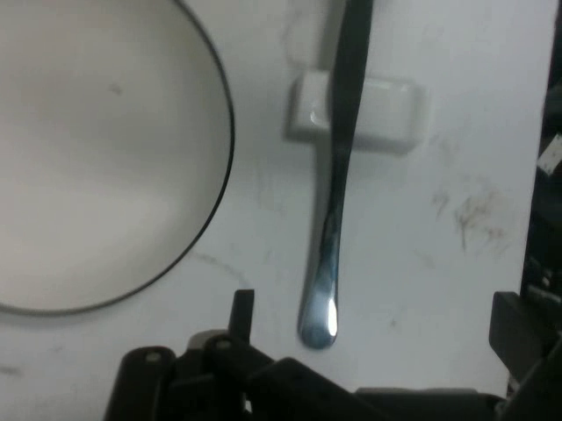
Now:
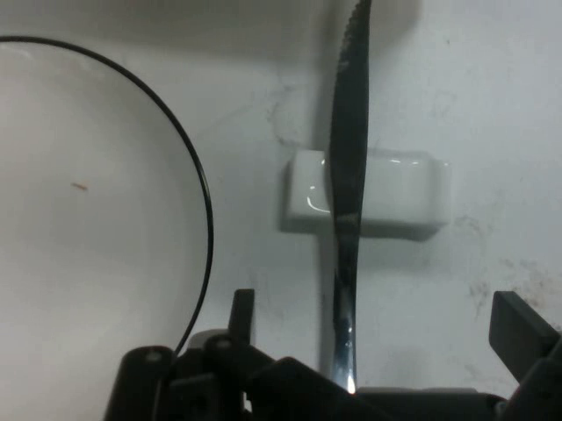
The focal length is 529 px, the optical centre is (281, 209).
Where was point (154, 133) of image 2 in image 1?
[181, 45]
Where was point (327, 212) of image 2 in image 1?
[327, 127]
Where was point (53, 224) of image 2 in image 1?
[91, 120]
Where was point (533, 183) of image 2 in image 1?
[496, 113]
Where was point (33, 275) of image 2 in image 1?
[75, 162]
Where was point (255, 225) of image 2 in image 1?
[265, 133]
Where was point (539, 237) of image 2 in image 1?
[494, 158]
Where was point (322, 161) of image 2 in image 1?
[326, 82]
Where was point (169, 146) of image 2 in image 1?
[194, 58]
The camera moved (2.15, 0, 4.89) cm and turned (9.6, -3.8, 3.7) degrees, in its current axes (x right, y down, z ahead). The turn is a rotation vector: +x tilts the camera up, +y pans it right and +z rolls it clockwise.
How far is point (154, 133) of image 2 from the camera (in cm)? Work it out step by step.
Same point in image 1: (181, 45)
Lens distortion: small
With the camera's turn undone = (181, 45) rotated by (-9.6, 3.8, -3.7) degrees = (213, 145)
Disparity in x = 213 - 154 = 59 px
Pixels from centre = 213 - 281 = -68 px
Depth = (focal length · move right - pixels from centre · move ahead) / disparity = (529 · 2.15 - (-68) · 4.89) / 59 = (1137.35 - (-332.52)) / 59 = 1469.87 / 59 = 24.9 cm
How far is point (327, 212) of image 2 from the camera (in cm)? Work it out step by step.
Same point in image 1: (327, 127)
Lens distortion: small
With the camera's turn undone = (327, 127) rotated by (-9.6, 3.8, -3.7) degrees = (359, 212)
Disparity in x = 359 - 327 = 32 px
Pixels from centre = 359 - 281 = 78 px
Depth = (focal length · move right - pixels from centre · move ahead) / disparity = (529 · 2.15 - 78 · 4.89) / 32 = (1137.35 - 381.42) / 32 = 755.93 / 32 = 23.6 cm
